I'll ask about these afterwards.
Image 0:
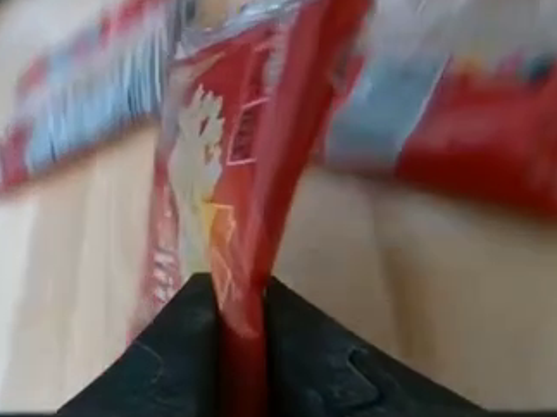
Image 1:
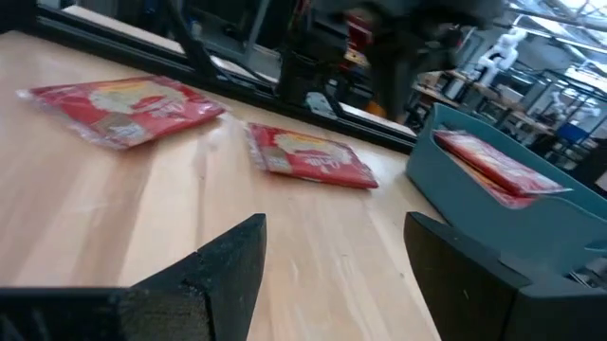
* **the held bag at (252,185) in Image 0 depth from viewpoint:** 97 mm
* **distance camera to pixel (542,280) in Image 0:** 144 mm
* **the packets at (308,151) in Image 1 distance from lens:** 386 mm
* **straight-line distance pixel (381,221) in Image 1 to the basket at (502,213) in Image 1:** 138 mm
